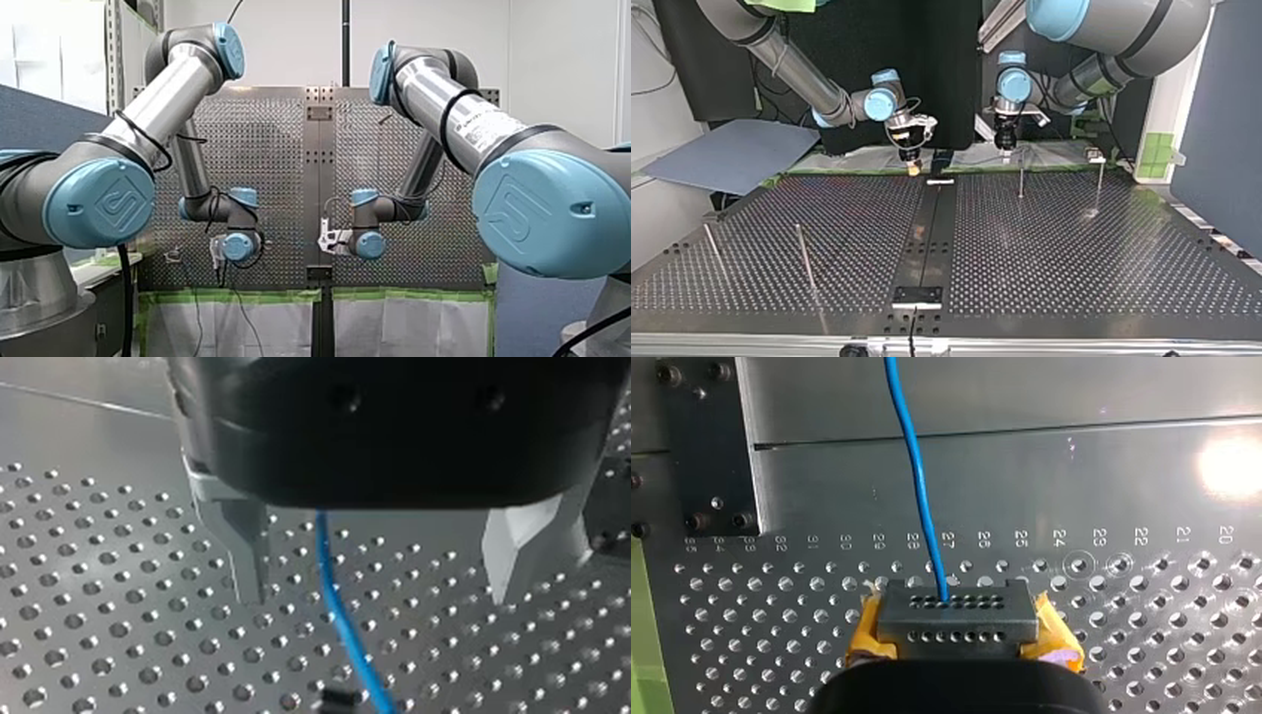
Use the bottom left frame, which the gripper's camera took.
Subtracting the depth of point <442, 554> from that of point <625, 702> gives -5.6cm.
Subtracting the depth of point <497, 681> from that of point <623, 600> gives 4.8cm.
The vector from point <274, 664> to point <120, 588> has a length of 8.3cm.
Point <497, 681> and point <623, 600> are 10.0cm apart.
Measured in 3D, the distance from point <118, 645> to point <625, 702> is 23.2cm.
